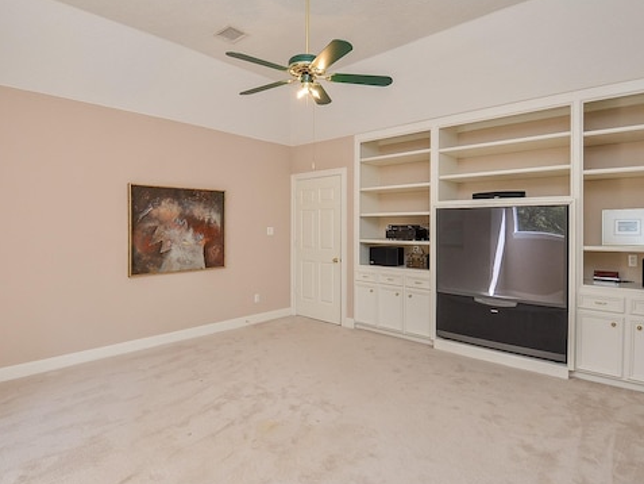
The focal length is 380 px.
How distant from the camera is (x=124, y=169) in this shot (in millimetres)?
4121

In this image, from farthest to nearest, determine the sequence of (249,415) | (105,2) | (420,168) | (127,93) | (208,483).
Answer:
(420,168) > (127,93) > (105,2) > (249,415) > (208,483)

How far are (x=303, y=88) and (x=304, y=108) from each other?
269cm

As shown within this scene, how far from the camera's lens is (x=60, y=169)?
145 inches

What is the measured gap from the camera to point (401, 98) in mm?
4462

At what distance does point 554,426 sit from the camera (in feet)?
8.68

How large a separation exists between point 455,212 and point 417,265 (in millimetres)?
915

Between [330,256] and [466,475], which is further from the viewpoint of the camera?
[330,256]

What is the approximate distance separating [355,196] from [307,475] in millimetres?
3584

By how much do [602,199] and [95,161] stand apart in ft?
16.4

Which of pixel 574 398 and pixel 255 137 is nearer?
pixel 574 398

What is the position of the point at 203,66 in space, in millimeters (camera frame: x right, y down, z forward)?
(-1399, -2059, 4471)

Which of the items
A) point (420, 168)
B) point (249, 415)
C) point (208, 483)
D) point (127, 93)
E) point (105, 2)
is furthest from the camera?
point (420, 168)

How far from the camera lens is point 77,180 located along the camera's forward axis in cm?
380

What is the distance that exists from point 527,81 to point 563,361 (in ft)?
8.57

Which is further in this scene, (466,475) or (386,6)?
(386,6)

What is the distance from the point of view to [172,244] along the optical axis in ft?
14.9

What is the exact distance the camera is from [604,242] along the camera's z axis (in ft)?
11.6

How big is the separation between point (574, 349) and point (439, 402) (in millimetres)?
1452

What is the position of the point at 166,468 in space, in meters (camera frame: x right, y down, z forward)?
(-0.88, 1.28, 2.18)

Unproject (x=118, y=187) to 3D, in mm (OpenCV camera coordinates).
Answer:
(-2175, -585, 4069)

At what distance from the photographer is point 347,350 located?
14.0 feet

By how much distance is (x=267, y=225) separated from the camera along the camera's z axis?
563 centimetres
